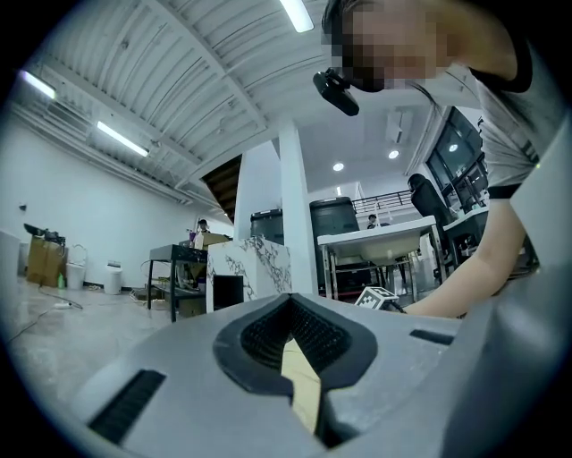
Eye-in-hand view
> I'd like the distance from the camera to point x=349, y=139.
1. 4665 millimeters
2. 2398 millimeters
1
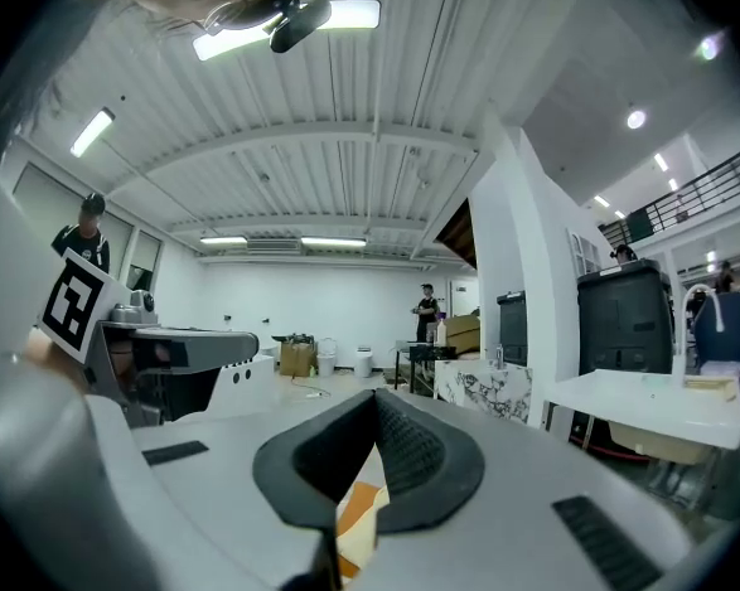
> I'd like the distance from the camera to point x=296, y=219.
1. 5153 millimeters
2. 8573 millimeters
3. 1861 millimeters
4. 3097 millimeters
4
